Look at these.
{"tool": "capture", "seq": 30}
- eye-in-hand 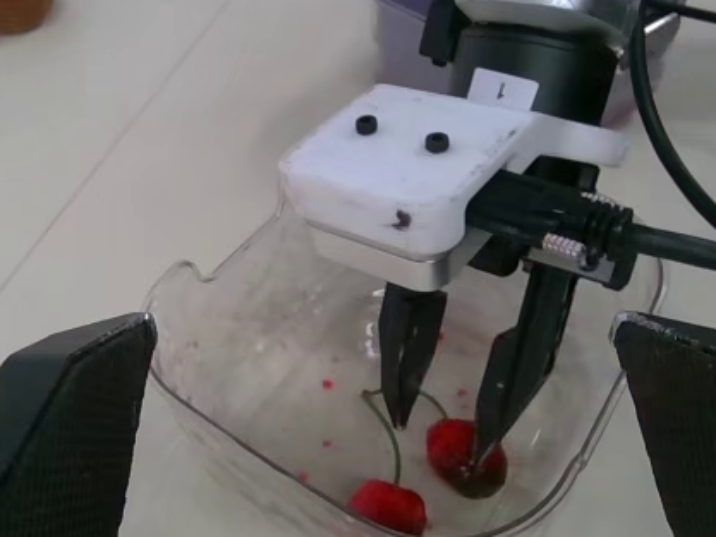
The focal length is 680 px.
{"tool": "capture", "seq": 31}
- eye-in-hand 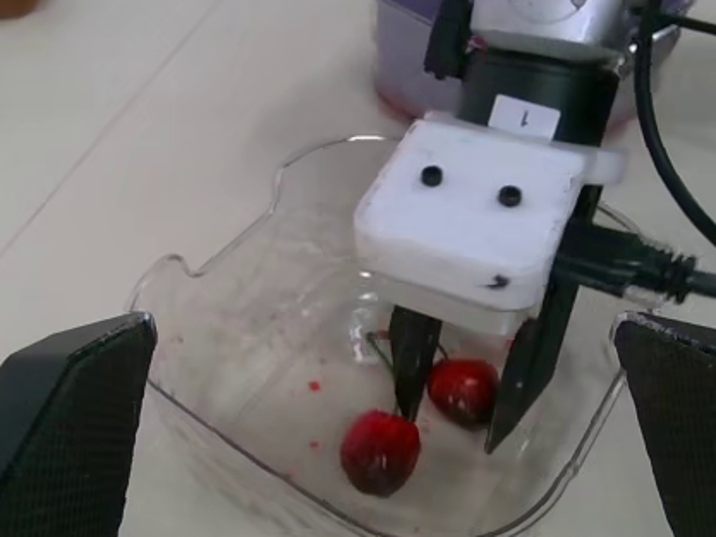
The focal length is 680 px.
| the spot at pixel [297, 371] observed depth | 28.3 cm. |
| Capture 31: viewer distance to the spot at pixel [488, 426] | 24.6 cm. |
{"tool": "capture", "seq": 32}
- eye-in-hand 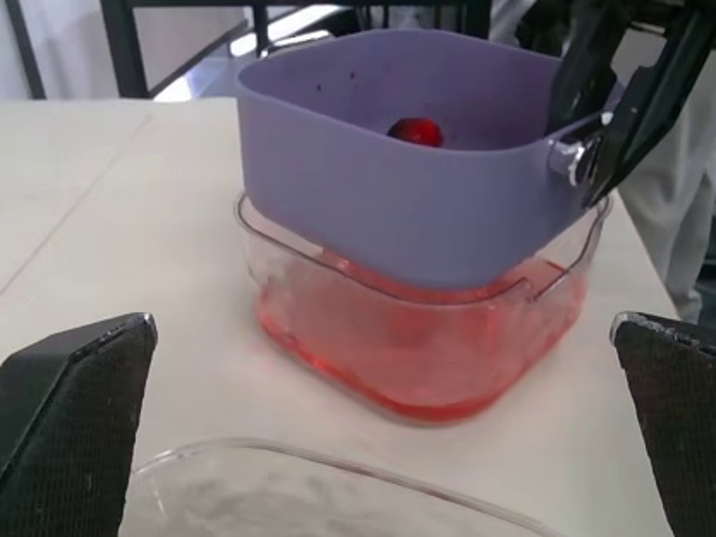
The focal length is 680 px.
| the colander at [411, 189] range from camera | 23.8 cm. |
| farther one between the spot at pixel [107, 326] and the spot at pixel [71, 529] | The spot at pixel [107, 326]. |
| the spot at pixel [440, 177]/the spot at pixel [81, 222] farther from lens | The spot at pixel [81, 222]. |
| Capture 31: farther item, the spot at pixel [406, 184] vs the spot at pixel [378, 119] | The spot at pixel [378, 119]. |
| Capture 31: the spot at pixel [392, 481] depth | 23.9 cm. |
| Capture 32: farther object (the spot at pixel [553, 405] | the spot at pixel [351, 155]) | The spot at pixel [553, 405]. |
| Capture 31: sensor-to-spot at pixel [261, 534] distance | 23.2 cm. |
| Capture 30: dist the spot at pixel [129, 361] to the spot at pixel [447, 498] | 18.5 cm. |
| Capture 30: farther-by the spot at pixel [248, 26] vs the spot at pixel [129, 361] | 42.6 cm. |
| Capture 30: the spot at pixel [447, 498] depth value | 24.6 cm. |
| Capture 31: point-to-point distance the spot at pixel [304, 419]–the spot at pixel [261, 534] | 5.0 cm. |
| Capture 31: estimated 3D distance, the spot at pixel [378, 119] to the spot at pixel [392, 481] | 24.1 cm. |
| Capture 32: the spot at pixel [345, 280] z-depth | 28.9 cm. |
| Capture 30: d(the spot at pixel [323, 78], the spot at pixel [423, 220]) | 34.1 cm. |
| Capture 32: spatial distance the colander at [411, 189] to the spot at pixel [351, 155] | 2.7 cm. |
